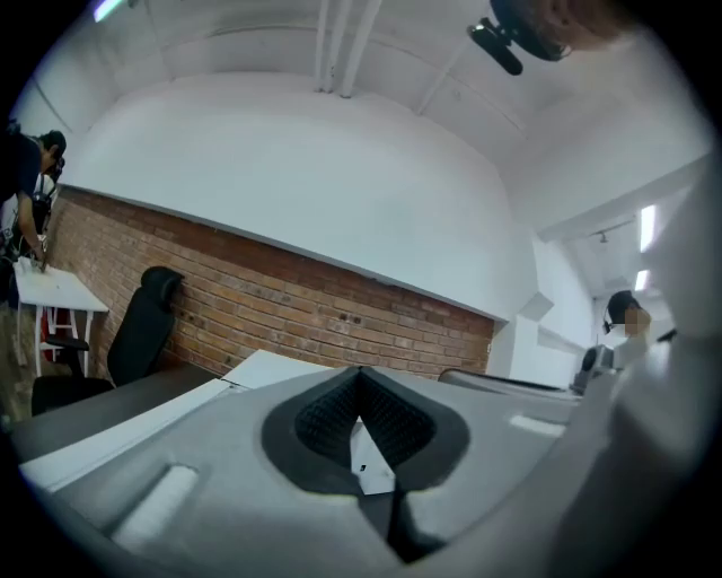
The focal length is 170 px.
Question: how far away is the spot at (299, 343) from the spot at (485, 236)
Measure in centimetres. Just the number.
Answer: 137.3

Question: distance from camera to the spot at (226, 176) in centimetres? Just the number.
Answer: 62.6

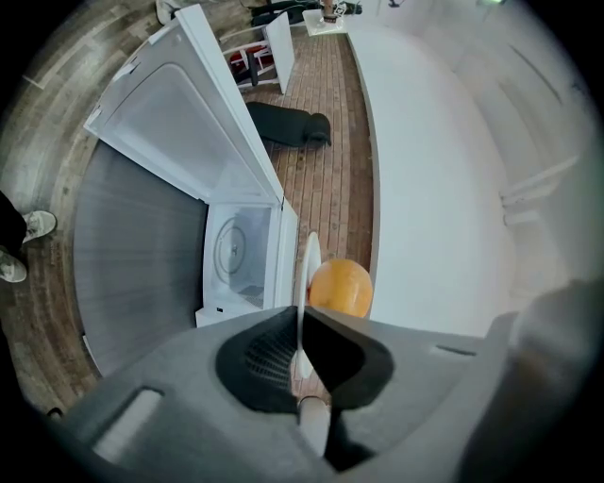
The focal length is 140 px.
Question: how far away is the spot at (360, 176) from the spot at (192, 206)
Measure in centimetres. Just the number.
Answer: 89.7

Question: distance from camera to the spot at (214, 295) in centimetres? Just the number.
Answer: 38.7

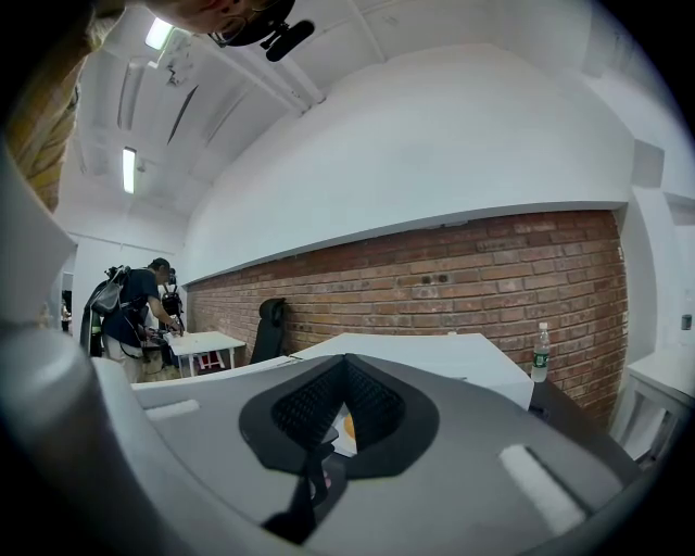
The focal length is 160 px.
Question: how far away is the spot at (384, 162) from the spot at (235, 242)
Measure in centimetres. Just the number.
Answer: 136.4

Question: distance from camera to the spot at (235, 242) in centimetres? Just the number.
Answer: 129.5

